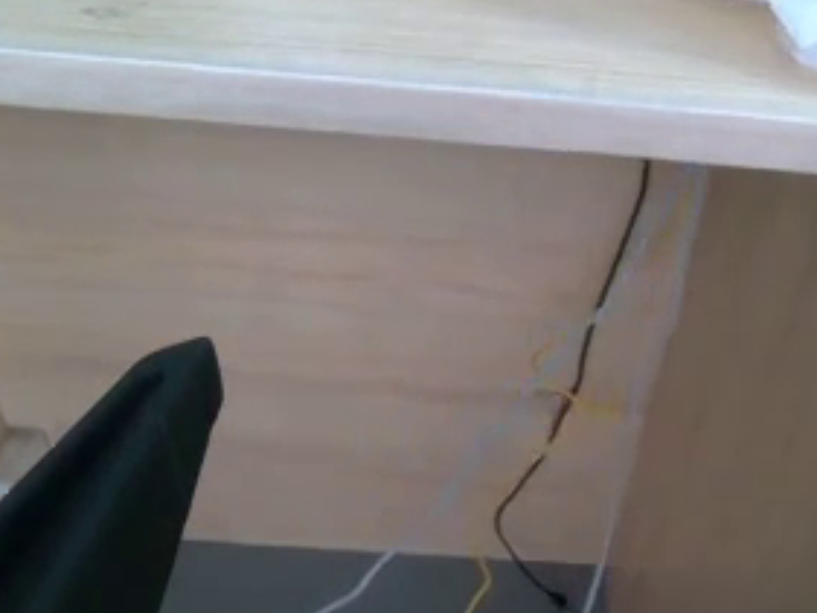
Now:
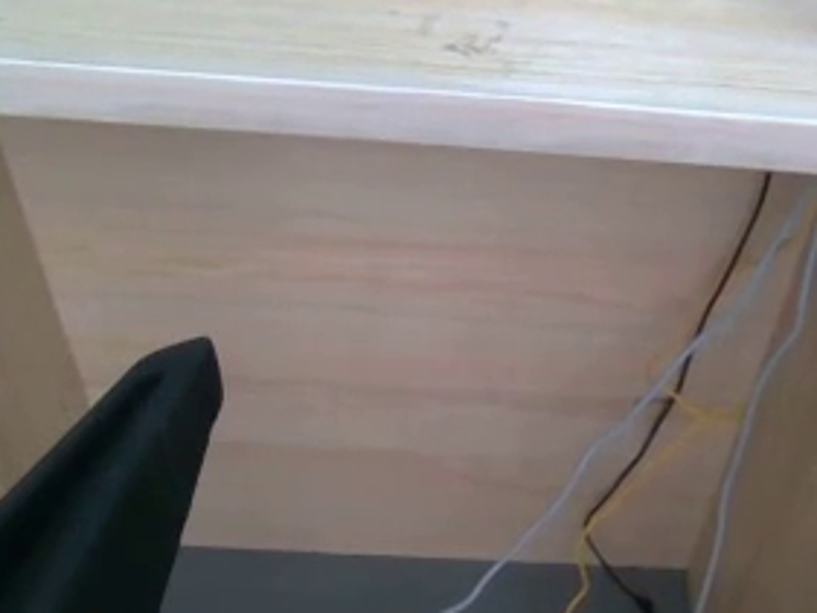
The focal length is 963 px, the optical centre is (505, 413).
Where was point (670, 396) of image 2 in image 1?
[567, 389]
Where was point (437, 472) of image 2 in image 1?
[343, 463]
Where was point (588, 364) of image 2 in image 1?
[483, 356]
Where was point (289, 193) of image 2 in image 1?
[167, 179]
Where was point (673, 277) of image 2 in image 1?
[559, 268]
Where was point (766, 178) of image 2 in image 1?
[642, 169]
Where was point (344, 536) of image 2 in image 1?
[257, 526]
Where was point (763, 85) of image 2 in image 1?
[417, 52]
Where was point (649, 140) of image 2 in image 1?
[293, 106]
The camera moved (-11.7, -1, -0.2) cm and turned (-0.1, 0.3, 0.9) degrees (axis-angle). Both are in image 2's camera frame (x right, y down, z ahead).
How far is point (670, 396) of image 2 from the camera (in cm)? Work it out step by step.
Match in image 1: (567, 389)
Lens distortion: small
Without the rotation = (567, 389) rotated by (0.1, -0.3, -0.9) degrees = (562, 386)
Shift in x = 562 - 670 = -108 px
Pixels from centre = 562 - 505 = 57 px
Depth = (focal length · move right - pixels from centre · move ahead) / shift = (963 · (-11.7) - 57 · (-0.2)) / (-108) = (-11267.1 - (-11.4)) / (-108) = -11255.7 / (-108) = 104.2 cm
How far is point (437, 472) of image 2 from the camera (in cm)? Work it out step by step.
Match in image 1: (343, 463)
Lens distortion: small
Without the rotation = (343, 463) rotated by (0.1, -0.3, -0.9) degrees = (339, 464)
Shift in x = 339 - 437 = -98 px
Pixels from centre = 339 - 505 = -166 px
Depth = (focal length · move right - pixels from centre · move ahead) / shift = (963 · (-11.7) - (-166) · (-0.2)) / (-98) = (-11267.1 - 33.2) / (-98) = -11300.3 / (-98) = 115.3 cm
